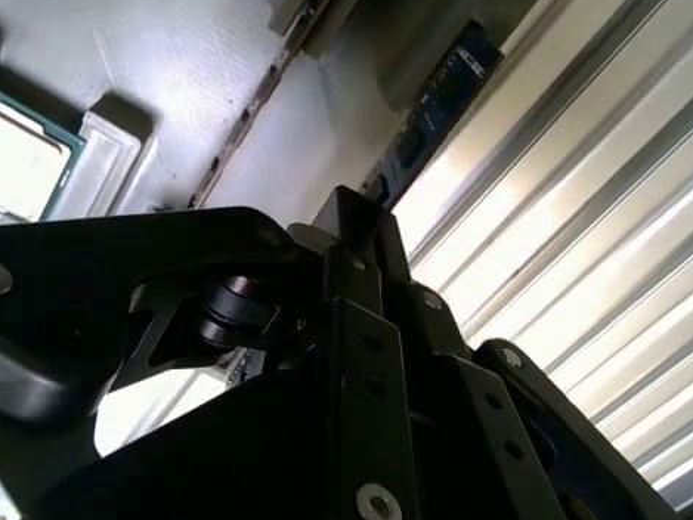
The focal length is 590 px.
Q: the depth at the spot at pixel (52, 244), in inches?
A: 3.2 inches
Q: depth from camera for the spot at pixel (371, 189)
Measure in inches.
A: 6.1 inches
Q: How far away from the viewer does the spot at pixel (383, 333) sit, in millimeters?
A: 95 millimeters
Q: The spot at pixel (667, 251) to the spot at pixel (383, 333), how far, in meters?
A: 0.164 meters
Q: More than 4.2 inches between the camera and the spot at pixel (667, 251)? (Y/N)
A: Y
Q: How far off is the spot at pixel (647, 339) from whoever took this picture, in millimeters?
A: 236 millimeters
